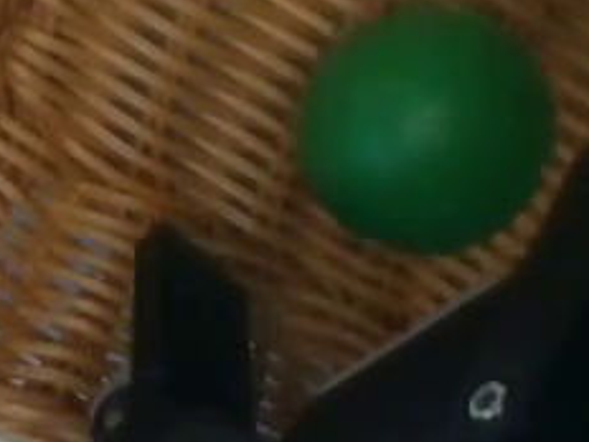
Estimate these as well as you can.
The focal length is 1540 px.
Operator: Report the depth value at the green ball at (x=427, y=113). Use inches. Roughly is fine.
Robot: The depth is 10in.
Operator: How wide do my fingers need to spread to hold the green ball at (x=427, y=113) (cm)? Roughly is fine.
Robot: The green ball at (x=427, y=113): about 4cm.
